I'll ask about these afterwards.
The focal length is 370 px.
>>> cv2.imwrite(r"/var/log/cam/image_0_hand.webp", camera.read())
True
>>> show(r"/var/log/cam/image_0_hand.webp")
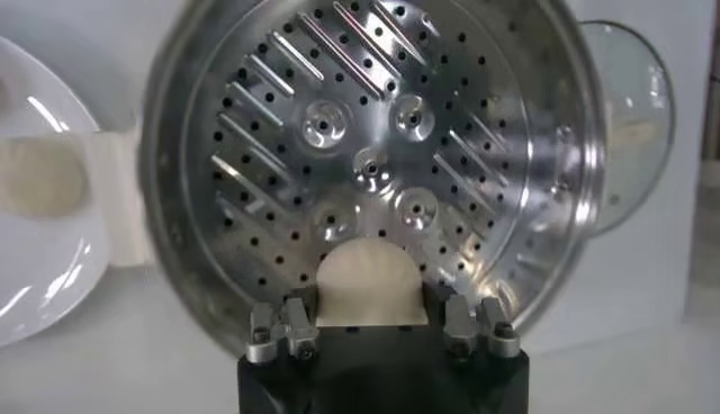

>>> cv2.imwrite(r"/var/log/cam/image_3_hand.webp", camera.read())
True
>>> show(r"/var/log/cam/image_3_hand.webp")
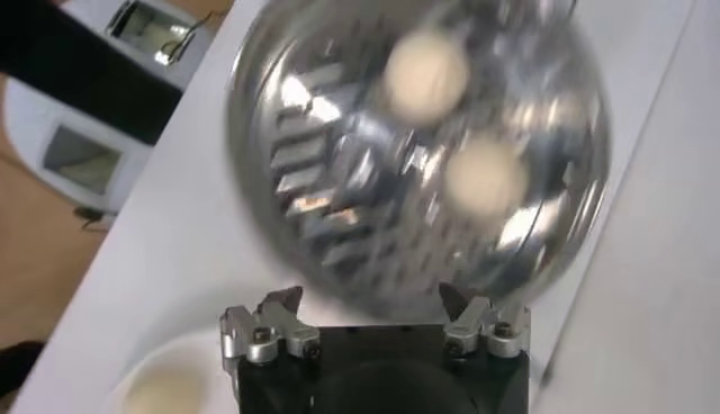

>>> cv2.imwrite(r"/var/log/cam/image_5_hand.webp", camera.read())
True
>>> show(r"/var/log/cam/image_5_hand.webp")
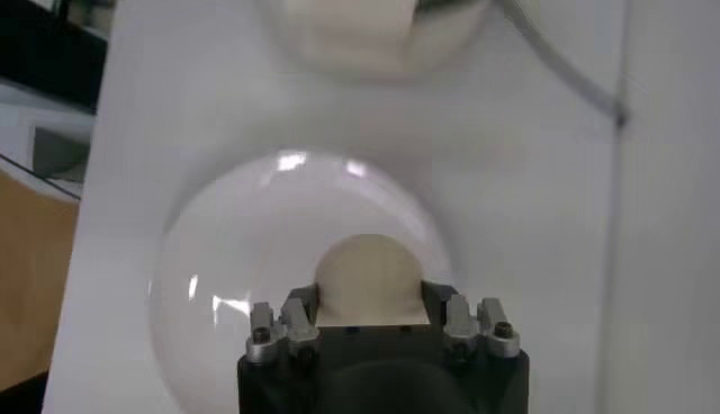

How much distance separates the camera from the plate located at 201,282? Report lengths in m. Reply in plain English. Approximately 0.387 m.
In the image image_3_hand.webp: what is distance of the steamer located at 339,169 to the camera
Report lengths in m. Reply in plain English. The steamer located at 339,169 sits about 0.338 m away.
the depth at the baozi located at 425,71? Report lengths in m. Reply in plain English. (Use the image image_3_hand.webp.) Its depth is about 0.308 m.
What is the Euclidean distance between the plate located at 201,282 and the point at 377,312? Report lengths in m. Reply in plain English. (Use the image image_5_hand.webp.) About 0.244 m.
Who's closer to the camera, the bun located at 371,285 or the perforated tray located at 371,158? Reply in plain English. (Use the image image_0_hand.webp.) The bun is closer to the camera.
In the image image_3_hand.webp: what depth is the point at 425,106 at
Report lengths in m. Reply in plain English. Maybe 0.313 m.
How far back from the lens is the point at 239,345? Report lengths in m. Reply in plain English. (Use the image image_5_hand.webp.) It's 0.390 m away.
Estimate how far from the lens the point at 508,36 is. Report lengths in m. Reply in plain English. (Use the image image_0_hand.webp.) Its depth is about 0.290 m.
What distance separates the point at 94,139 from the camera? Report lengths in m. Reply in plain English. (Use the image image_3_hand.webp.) Around 0.964 m.
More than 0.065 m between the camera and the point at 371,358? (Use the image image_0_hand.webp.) yes
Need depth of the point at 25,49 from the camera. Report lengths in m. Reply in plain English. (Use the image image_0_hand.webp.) About 0.352 m.
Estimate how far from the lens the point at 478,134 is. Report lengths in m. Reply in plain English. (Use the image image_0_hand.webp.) The depth is 0.310 m.
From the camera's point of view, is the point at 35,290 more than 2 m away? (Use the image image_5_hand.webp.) no
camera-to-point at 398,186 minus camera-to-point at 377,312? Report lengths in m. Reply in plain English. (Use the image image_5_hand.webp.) The point at 398,186 is 0.171 m farther back.
